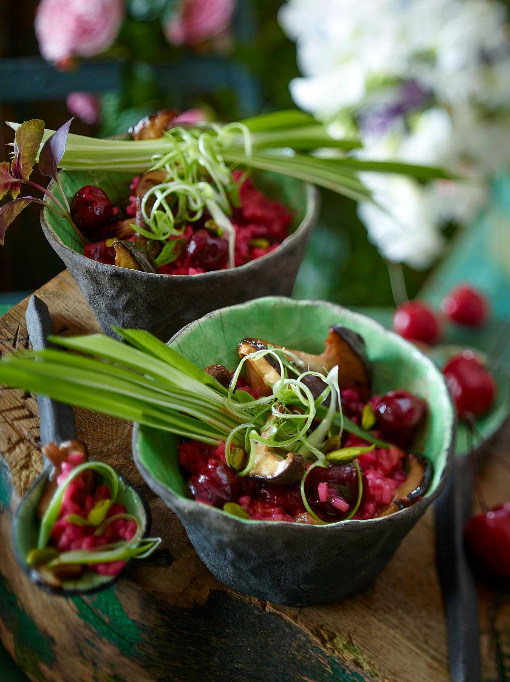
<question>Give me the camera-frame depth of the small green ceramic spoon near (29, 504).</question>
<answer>37.3 centimetres.</answer>
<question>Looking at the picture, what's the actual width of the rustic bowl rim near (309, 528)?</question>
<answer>12.4 centimetres.</answer>
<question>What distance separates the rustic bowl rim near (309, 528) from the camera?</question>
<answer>38.1 centimetres.</answer>
